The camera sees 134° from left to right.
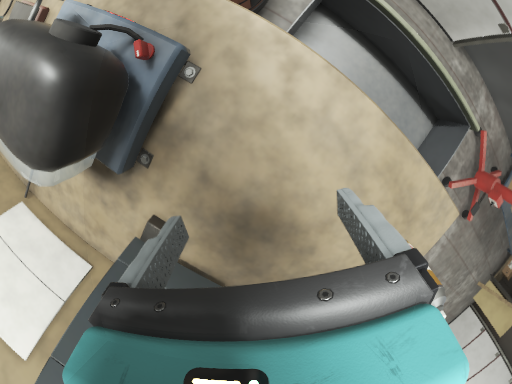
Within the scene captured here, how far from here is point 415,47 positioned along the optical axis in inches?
11.80

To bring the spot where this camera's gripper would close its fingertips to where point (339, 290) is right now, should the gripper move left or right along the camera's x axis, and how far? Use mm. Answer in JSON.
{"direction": "right", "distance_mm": 21}

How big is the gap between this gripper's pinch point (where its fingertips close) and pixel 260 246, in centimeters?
26.1

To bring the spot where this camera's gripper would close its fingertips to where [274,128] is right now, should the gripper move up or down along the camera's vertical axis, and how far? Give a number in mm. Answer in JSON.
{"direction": "up", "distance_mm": 110}

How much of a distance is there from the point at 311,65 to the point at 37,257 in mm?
642

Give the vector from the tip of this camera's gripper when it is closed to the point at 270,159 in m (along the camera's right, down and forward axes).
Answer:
(0.021, -0.066, 0.182)

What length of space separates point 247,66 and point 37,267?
56.1 centimetres

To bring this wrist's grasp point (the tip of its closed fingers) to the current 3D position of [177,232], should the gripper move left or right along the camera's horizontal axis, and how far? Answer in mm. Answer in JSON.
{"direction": "left", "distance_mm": 56}

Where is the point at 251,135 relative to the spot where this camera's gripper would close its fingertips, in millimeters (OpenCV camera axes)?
(-8, -101, 168)

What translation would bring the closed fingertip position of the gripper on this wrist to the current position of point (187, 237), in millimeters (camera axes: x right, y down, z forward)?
(-53, 18, 6)

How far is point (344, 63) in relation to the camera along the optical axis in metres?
0.45

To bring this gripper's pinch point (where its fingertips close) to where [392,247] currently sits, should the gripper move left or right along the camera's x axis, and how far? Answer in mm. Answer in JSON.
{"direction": "right", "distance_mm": 55}

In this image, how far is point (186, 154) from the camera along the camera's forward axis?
33.4 centimetres

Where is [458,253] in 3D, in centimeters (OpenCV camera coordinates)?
(205.9, 62.5, 149.6)

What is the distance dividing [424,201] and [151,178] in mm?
521

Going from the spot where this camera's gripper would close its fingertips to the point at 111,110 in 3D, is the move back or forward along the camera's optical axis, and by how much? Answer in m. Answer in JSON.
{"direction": "forward", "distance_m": 0.055}

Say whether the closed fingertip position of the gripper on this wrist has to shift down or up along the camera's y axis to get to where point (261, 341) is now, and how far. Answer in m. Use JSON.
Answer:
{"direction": "down", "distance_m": 0.020}

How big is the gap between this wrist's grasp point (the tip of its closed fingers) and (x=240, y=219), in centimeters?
22.9

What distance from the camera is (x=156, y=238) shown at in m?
0.12

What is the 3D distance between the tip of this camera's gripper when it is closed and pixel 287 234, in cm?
24.7
